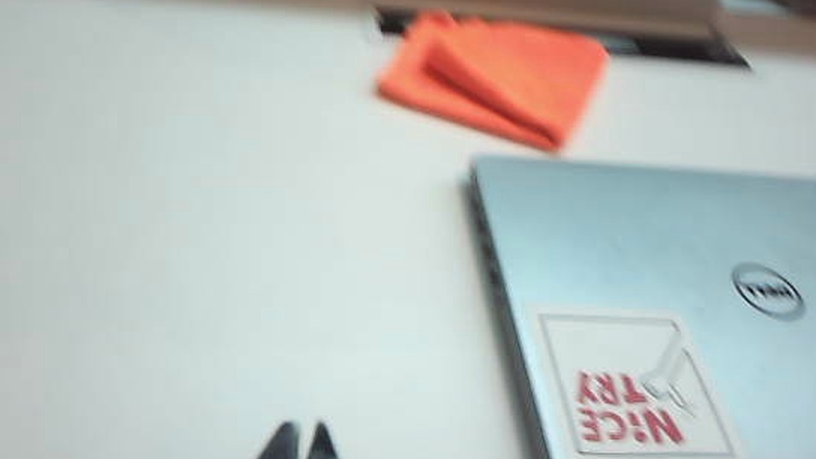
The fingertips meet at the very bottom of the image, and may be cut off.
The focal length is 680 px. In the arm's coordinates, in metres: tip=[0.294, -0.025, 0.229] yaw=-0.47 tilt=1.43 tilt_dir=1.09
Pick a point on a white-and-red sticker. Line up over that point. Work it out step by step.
White-and-red sticker: pixel (635, 392)
Where the gripper would land: below the picture
Gap right in the picture: about 0.161 m
Gap up in the picture: about 0.155 m
Picture right, in the arm's axes = (cos(yaw), sin(yaw)) = (cos(-0.47), sin(-0.47)) = (0.892, -0.453)
Picture up, in the arm's axes = (-sin(yaw), cos(yaw)) = (0.453, 0.892)
Move = gap right * picture right + gap up * picture up = 0.161 * (0.892, -0.453) + 0.155 * (0.453, 0.892) = (0.214, 0.065) m
New position = tip + move = (0.294, -0.025) + (0.214, 0.065) = (0.508, 0.040) m
Distance to move = sqrt(0.214^2 + 0.065^2) = 0.224 m
Already lined up (within 0.02 m)? 0.224 >= 0.02, so no
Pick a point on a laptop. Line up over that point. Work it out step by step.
Laptop: pixel (665, 299)
Where the gripper would land: below the picture
Gap right in the picture: about 0.197 m
Gap up in the picture: about 0.219 m
Picture right, in the arm's axes = (cos(yaw), sin(yaw)) = (cos(-0.47), sin(-0.47)) = (0.892, -0.453)
Picture up, in the arm's axes = (-sin(yaw), cos(yaw)) = (0.453, 0.892)
Move = gap right * picture right + gap up * picture up = 0.197 * (0.892, -0.453) + 0.219 * (0.453, 0.892) = (0.275, 0.106) m
New position = tip + move = (0.294, -0.025) + (0.275, 0.106) = (0.569, 0.081) m
Distance to move = sqrt(0.275^2 + 0.106^2) = 0.295 m
Already lined up (within 0.02 m)? 0.295 >= 0.02, so no
